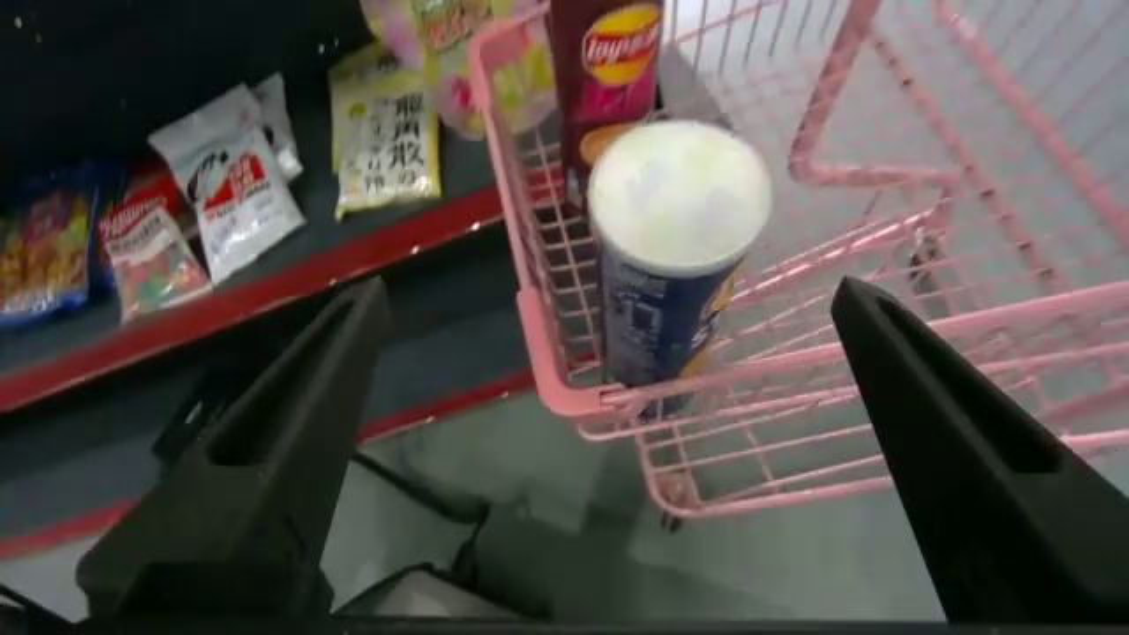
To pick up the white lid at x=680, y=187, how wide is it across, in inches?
2.5 in
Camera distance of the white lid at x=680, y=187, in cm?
20.3 cm
